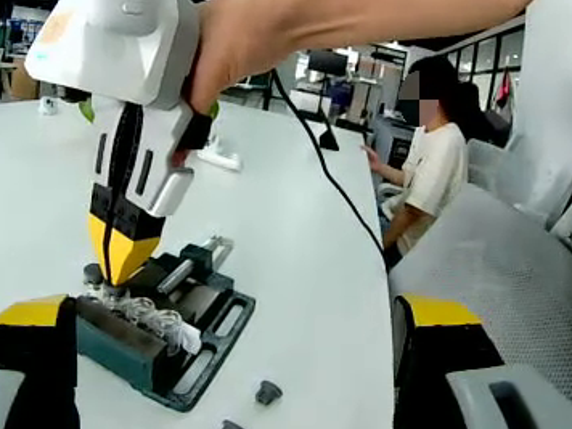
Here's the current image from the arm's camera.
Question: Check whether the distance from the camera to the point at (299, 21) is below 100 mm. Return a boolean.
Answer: False

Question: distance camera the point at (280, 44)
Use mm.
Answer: 181 mm.

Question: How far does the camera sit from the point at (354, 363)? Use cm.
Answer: 29.7 cm.

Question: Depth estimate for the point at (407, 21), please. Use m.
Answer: 0.174 m.

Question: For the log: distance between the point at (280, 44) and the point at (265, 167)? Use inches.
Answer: 25.6 in.

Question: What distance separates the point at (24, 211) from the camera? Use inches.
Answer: 14.1 in.

